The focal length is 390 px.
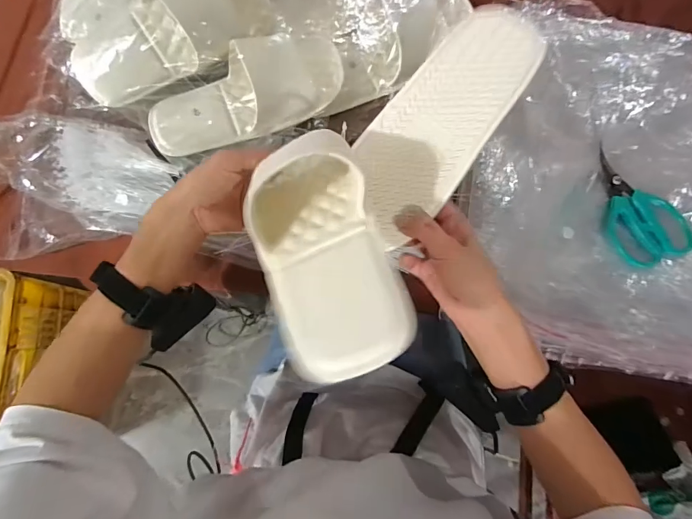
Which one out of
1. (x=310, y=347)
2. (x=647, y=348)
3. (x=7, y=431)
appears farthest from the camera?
(x=647, y=348)

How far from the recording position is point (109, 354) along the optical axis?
0.32 meters

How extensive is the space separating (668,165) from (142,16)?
63.2 centimetres

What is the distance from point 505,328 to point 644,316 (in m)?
0.20

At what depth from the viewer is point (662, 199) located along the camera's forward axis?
18.20 inches

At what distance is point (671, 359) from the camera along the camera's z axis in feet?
1.30

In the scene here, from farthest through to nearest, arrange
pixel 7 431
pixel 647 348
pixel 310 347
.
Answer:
pixel 647 348, pixel 7 431, pixel 310 347

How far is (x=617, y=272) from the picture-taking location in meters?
0.45

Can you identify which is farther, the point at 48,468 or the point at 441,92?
the point at 441,92

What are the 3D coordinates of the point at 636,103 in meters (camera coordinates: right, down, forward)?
(0.328, -0.177, 0.462)

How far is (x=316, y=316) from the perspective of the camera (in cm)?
25.1

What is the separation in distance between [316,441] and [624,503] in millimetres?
298

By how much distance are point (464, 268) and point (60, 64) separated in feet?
1.71

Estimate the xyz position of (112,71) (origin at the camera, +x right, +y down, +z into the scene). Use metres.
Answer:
(-0.265, -0.212, 0.432)

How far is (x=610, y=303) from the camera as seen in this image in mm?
433

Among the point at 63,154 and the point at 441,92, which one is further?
the point at 63,154

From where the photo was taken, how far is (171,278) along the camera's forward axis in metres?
0.35

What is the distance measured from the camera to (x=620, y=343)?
416 mm

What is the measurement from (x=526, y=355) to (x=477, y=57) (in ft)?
0.82

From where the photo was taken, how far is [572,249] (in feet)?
1.48

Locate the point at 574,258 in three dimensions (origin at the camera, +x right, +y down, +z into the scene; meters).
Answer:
(0.252, -0.001, 0.448)

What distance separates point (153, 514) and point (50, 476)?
107mm

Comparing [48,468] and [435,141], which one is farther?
[435,141]
